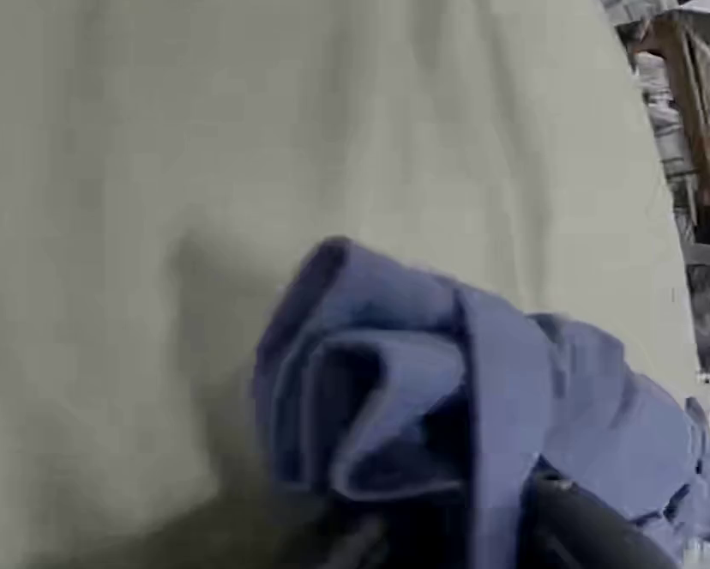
Operator: closer one? the spot at (x=658, y=46) / the spot at (x=438, y=503)
Robot: the spot at (x=438, y=503)
Operator: Which lies at the greater depth: the spot at (x=709, y=73) or the spot at (x=675, y=10)?
Robot: the spot at (x=709, y=73)
Operator: Would you say the spot at (x=663, y=42) is behind the spot at (x=706, y=154), depth-wise, from the camera's view? Reply YES or NO.
Robot: NO
Operator: Can you estimate how far the spot at (x=658, y=46) is from the spot at (x=706, y=154), in inches?
Robot: 21.3 inches
